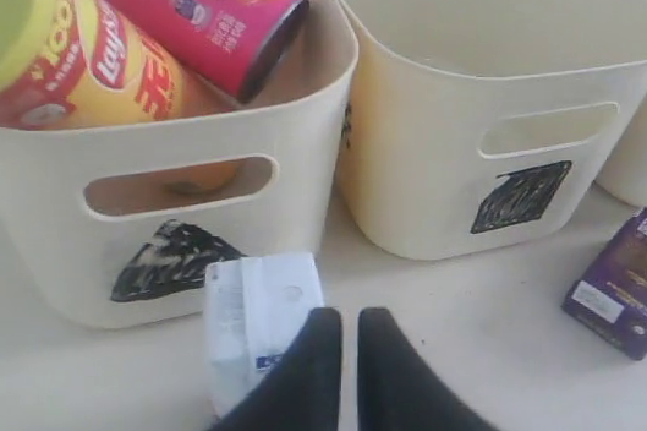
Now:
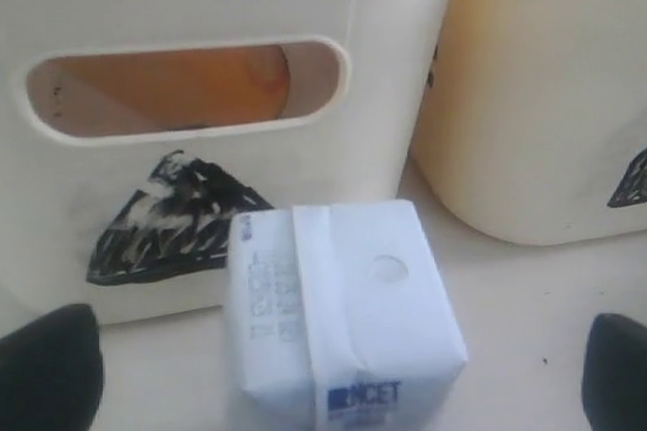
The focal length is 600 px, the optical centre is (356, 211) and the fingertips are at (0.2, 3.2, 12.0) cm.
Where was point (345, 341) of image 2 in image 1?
[266, 333]
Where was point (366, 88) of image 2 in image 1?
[290, 176]
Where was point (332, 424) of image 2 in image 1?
[257, 375]
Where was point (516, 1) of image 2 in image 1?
[391, 113]
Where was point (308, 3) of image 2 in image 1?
[250, 139]
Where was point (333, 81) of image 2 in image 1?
[268, 174]
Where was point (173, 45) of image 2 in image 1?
[172, 166]
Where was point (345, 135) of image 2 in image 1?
[278, 203]
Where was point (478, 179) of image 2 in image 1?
[382, 215]
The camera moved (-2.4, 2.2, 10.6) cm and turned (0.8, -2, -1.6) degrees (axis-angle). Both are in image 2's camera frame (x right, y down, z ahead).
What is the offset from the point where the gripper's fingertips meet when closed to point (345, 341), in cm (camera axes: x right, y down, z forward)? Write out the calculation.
Match in image 1: (266, 333)
Lens distortion: small
With the camera's turn undone = (266, 333) rotated by (-0.8, 2, 1.6) degrees = (284, 339)
Disparity in x = 284 - 345 = -61 px
Pixels from centre = 284 - 356 = -72 px
Depth = (focal length * move right - pixels from centre * move ahead) / disparity = (600 * (-2.4) - (-72) * 10.6) / (-61) = (-1440 - (-763.2)) / (-61) = -676.8 / (-61) = 11.1 cm
Right of the camera = (x - centre x) * depth / focal length = (345 - 356) * 11.1 / 600 = -0.2 cm
Down from the camera = (y - centre y) * depth / focal length = (341 - 211) * 11.1 / 600 = 2.4 cm
Offset = (right, down, depth) - fingertips = (-0.2, 2.4, 11.1) - (0.2, 3.2, 12.0) = (-0.4, -0.8, -0.9) cm
Between the fingers? maybe
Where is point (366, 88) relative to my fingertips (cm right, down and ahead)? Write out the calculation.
Match in image 1: (290, 176)
Lens distortion: small
With the camera's turn undone = (290, 176) rotated by (-0.8, 2, 1.6) degrees = (312, 183)
Disparity in y = 183 - 88 = 95 px
Pixels from centre = 183 - 211 = -28 px
Depth = (focal length * move down - pixels from centre * move ahead) / disparity = (600 * 2.2 - (-28) * 10.6) / 95 = (1320 - (-296.8)) / 95 = 1616.8 / 95 = 17.0 cm
Right of the camera = (x - centre x) * depth / focal length = (366 - 356) * 17.0 / 600 = 0.3 cm
Down from the camera = (y - centre y) * depth / focal length = (88 - 211) * 17.0 / 600 = -3.5 cm
Offset = (right, down, depth) - fingertips = (0.3, -3.5, 17.0) - (0.2, 3.2, 12.0) = (0.1, -6.7, 5.0) cm
Between the fingers? no
